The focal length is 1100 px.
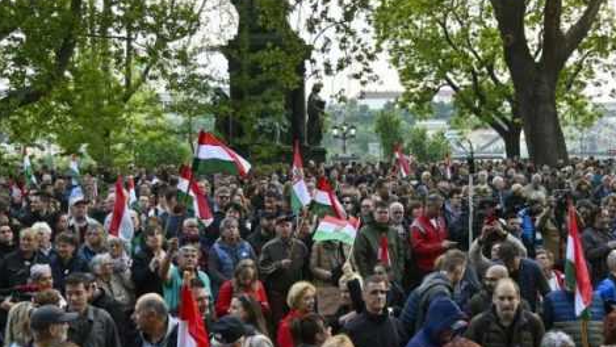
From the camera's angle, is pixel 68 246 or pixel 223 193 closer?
pixel 68 246

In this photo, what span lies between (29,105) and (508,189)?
11.5 m

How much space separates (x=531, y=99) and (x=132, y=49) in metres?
11.3

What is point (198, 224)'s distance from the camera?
41.5 feet

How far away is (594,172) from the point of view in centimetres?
2670

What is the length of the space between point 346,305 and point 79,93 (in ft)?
53.6

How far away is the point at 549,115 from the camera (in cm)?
3082

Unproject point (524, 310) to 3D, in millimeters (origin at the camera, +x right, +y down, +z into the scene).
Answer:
(1557, 986, 7893)

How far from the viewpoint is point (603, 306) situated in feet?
32.1

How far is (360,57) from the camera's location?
26.2 m

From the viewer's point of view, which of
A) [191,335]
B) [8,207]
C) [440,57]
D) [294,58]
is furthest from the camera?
[440,57]

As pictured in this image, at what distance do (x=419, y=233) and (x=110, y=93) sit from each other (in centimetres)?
1481

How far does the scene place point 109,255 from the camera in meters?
10.8

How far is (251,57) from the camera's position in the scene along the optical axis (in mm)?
27700

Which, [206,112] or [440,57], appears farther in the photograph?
[440,57]

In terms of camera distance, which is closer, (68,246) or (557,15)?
(68,246)

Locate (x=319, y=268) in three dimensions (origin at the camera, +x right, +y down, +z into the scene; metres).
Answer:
(0.12, 0.96, 11.11)

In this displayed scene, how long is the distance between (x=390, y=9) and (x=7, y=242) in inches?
1084

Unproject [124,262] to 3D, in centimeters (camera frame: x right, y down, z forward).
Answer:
(-181, 88, 1089)

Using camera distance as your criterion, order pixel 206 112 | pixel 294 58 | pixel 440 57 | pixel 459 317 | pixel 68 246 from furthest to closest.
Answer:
pixel 440 57, pixel 206 112, pixel 294 58, pixel 68 246, pixel 459 317

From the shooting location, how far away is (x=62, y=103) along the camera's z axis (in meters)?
25.5

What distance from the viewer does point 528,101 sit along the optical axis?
3095 cm

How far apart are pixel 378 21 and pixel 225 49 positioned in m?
4.53
